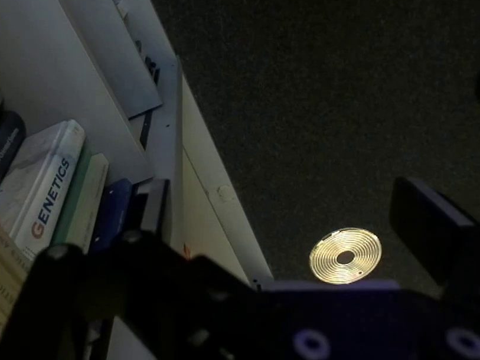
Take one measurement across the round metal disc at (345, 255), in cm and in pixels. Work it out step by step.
Actual size ≈ 31.3 cm
Endpoints: (312, 269), (379, 242)
Apparent size = √((379 − 312)² + (269 − 242)²) = 72 px
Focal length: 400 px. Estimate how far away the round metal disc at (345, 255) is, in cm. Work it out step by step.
Distance = focal length × actual size / apparent size = 400 × 31.3 / 72 = 173.9 cm
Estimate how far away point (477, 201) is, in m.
1.680
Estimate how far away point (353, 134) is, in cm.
151.5
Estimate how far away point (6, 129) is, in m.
0.533
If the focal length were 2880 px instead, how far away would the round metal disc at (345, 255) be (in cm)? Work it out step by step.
Distance = focal length × actual size / apparent size = 2880 × 31.3 / 72 = 1252.0 cm
